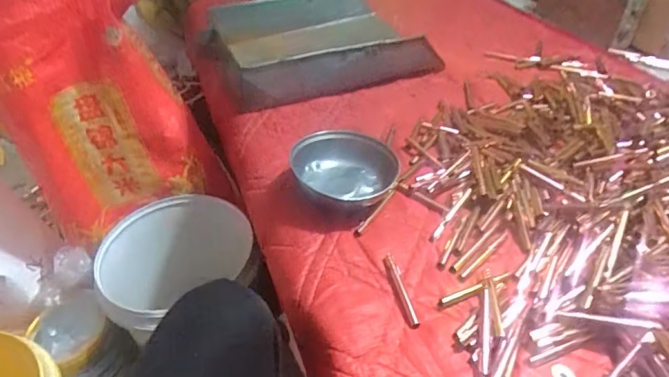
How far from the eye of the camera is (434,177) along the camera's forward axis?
63.7 centimetres

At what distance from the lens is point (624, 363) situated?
1.392ft

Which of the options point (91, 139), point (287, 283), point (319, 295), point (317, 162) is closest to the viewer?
point (319, 295)

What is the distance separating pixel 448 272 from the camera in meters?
0.53

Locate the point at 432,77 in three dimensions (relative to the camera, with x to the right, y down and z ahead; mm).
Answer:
(184, -208, 876)

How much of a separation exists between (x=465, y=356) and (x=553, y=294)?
0.12 meters

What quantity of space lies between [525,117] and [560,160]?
0.426 feet

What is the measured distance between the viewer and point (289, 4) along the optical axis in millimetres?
986

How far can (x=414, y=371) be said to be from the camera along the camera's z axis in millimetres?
443

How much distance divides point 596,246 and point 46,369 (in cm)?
78.8

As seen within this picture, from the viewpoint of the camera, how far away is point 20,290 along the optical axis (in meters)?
0.86

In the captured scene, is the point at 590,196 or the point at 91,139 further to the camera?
the point at 91,139

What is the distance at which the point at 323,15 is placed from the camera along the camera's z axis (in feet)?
3.40

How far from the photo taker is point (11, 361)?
70.0 centimetres

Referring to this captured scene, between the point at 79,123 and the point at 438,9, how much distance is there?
29.75 inches

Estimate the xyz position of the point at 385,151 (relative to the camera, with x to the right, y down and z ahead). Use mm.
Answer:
(73, -53, 671)

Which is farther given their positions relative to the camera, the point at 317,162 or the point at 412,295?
the point at 317,162

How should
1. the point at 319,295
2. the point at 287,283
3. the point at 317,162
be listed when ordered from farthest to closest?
the point at 317,162, the point at 287,283, the point at 319,295

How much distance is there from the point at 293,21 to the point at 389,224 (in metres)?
0.64

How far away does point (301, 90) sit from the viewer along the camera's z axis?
34.72 inches

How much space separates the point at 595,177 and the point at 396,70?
0.39 metres

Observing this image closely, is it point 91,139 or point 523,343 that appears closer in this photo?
point 523,343

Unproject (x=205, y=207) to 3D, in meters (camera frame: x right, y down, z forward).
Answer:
(-0.254, 0.038, 0.919)
